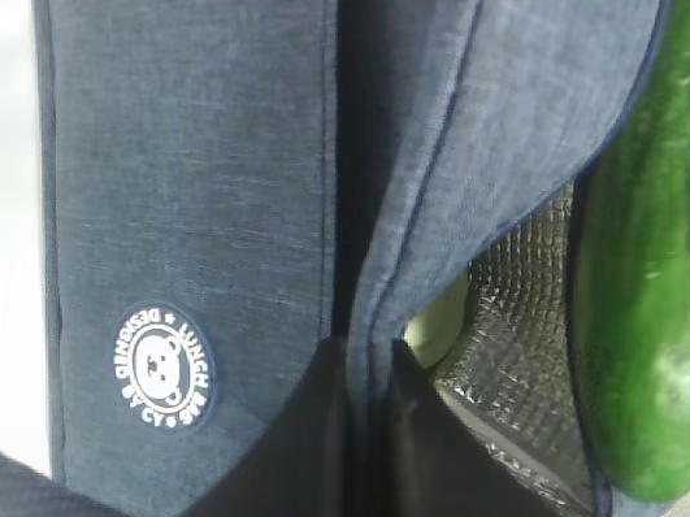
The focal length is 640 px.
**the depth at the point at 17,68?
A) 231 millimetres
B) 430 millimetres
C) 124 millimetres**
A)

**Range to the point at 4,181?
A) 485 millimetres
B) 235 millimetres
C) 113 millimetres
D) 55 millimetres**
B)

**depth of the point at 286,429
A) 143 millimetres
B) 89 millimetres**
B)

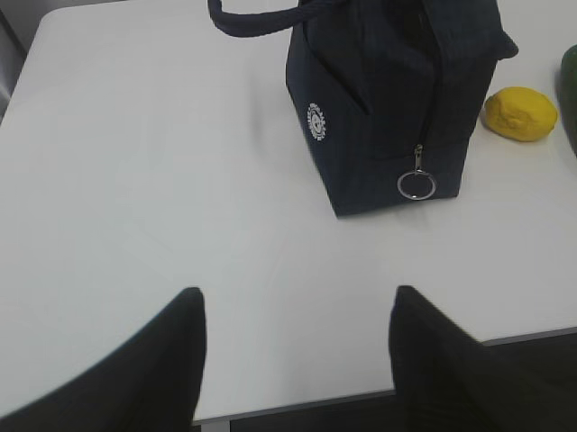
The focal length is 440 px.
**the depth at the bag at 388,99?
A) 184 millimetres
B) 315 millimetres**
B)

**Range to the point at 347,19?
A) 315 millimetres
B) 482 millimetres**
A)

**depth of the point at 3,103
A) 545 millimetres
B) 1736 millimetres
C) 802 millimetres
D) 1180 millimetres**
A)

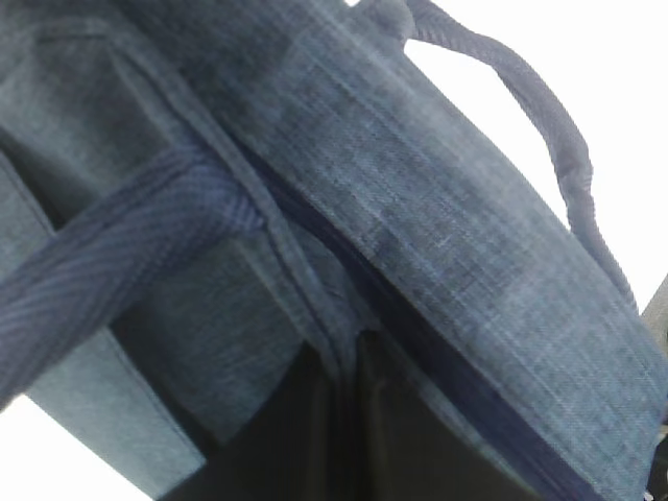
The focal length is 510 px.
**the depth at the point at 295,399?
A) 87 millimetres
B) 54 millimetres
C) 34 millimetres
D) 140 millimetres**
A)

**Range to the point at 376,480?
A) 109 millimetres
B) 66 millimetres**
B)

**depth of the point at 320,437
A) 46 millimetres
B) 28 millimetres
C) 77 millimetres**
C)

